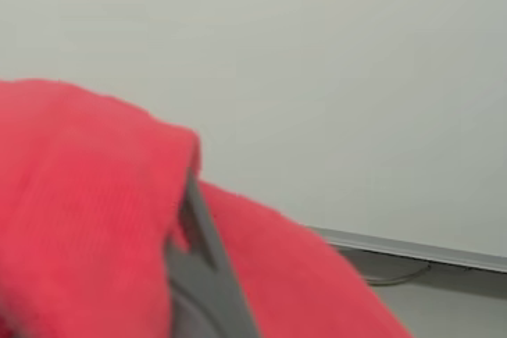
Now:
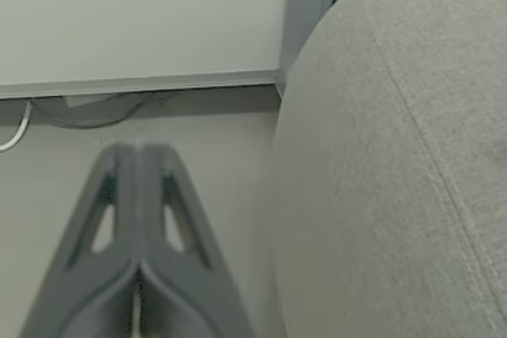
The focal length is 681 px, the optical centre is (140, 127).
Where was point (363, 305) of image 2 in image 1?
out of view
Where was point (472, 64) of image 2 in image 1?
out of view
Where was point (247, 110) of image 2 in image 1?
out of view
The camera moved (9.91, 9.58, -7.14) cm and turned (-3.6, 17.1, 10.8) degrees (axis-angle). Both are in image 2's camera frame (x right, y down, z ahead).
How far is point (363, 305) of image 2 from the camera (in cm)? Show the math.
Match in image 1: out of view, so can't triangulate
Depth ≈ 33.0 cm
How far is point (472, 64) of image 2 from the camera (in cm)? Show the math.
Match in image 1: out of view, so can't triangulate
Depth ≈ 35.4 cm
